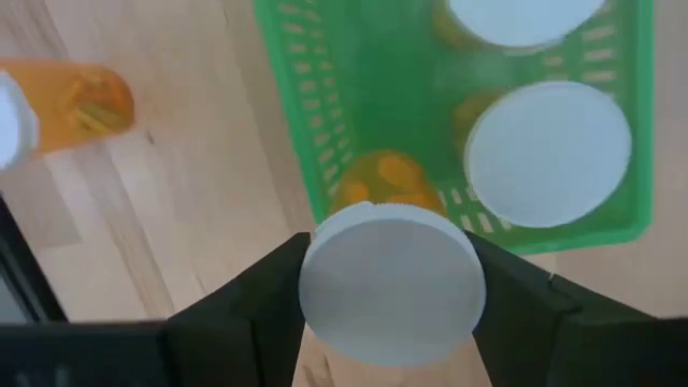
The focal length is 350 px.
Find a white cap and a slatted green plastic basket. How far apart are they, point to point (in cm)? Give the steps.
White cap: pixel (392, 280), depth: about 7.9 cm
Slatted green plastic basket: pixel (373, 79), depth: about 16.7 cm
Gap in the image plane: about 7.4 cm
Depth gap = 16.7 - 7.9 = 8.8 cm
Straight-line distance = sqrt(gap in the image plane^2 + depth gap^2) = sqrt(7.4^2 + 8.8^2) = 11.5 cm
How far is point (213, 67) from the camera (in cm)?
17.8
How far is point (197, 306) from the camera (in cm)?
6.4
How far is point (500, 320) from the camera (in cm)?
7.4
